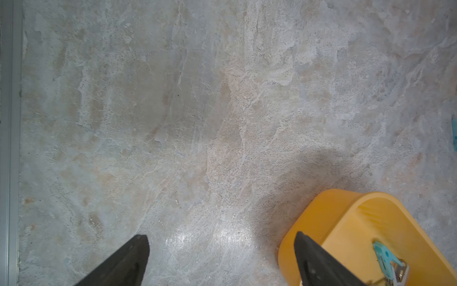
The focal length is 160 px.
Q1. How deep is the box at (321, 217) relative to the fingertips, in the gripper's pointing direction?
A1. Estimated 6.8 cm.

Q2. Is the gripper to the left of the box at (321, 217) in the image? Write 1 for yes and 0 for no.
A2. 1

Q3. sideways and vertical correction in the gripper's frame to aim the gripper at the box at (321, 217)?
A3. Shift 11.4 cm to the right and 6.2 cm down.

